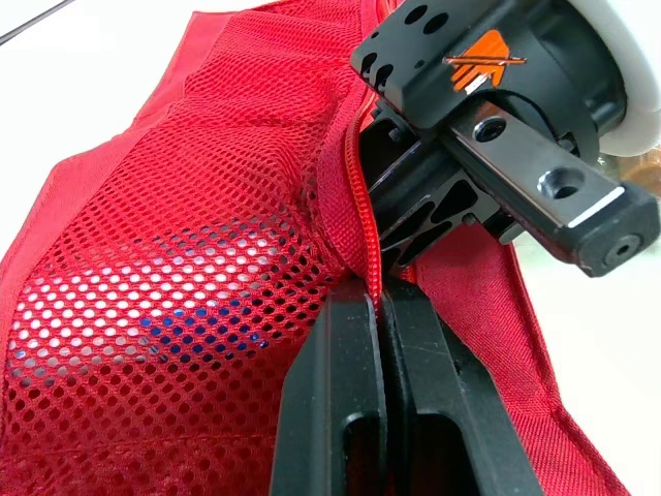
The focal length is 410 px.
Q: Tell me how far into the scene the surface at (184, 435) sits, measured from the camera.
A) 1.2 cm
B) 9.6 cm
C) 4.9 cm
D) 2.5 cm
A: B
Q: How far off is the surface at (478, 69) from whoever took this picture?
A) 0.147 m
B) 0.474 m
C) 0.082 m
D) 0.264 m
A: C
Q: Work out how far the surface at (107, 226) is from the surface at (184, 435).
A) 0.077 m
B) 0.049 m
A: A
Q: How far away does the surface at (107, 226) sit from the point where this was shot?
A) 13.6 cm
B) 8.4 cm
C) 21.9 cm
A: A
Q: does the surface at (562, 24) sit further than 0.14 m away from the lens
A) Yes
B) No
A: B
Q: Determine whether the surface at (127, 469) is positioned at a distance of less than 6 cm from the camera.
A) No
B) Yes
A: A
